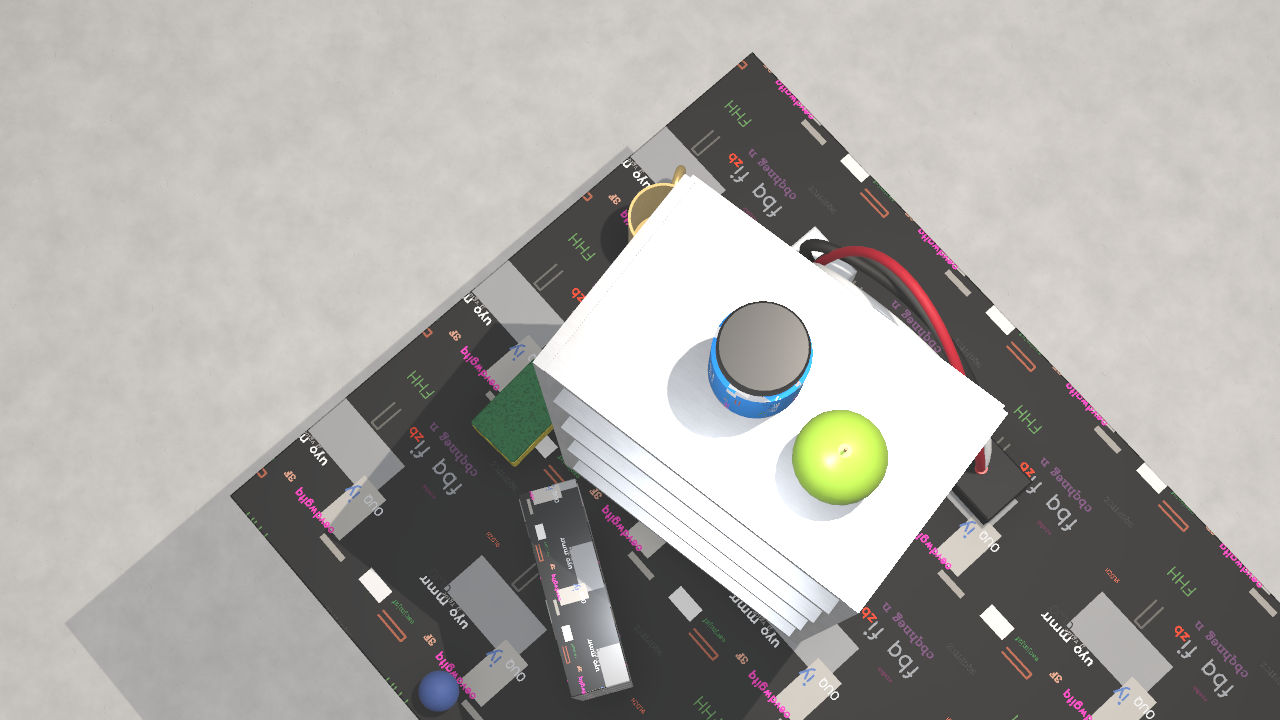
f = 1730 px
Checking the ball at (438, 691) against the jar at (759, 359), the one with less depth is the jar.
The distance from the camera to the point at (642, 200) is 1.87 m.
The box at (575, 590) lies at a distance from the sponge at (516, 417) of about 0.34 m.
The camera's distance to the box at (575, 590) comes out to 1.57 m.
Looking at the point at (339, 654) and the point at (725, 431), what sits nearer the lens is the point at (725, 431).
